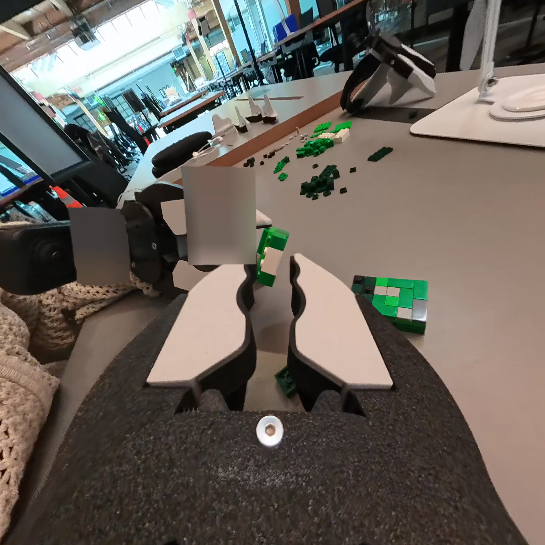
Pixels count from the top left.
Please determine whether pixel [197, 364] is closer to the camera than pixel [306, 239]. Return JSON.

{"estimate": true}

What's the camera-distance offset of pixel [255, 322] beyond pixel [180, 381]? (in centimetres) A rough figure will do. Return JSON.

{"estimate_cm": 14}

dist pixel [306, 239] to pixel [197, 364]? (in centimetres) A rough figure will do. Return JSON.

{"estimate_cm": 21}

